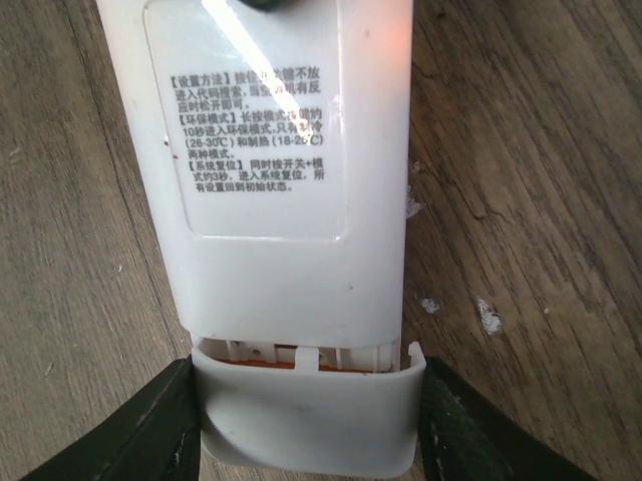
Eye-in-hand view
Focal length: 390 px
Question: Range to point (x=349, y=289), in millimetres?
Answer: roughly 75 mm

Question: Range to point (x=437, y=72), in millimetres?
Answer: roughly 117 mm

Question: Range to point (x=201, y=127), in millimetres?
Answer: roughly 66 mm

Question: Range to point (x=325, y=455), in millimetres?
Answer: roughly 88 mm

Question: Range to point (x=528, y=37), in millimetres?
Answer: roughly 114 mm

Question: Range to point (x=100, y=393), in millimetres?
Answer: roughly 125 mm

